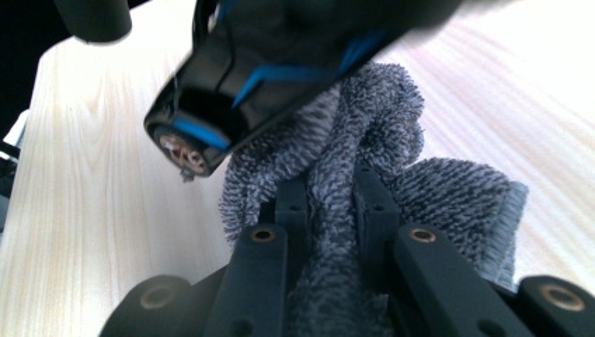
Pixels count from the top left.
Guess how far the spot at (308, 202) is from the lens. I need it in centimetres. ~8.8 centimetres
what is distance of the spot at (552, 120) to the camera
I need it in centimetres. ~16.9 centimetres
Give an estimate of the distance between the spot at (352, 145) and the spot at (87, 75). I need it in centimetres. ~33.7 centimetres
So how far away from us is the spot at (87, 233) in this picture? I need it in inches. ~8.0 inches
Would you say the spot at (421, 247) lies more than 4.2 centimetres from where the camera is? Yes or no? Yes
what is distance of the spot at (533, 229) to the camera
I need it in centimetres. ~14.2 centimetres
